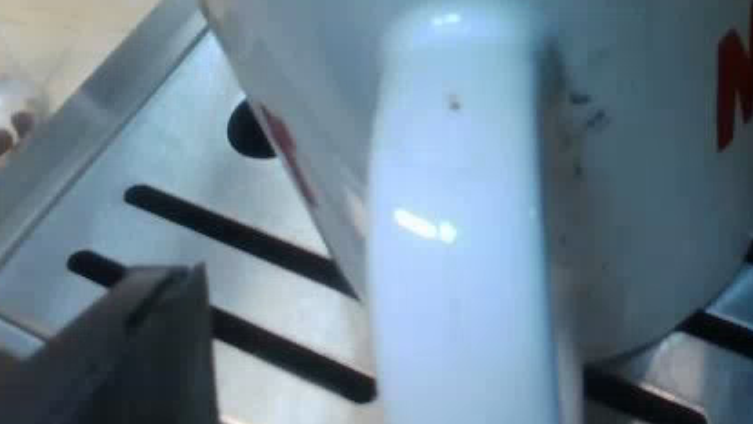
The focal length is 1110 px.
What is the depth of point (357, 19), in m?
0.11
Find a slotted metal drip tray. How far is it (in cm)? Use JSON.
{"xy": [150, 170], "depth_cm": 20.9}
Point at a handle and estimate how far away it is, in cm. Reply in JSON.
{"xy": [477, 370], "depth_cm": 9.2}
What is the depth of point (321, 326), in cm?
18.1
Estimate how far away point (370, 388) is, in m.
0.17
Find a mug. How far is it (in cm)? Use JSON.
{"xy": [546, 46], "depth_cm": 11.4}
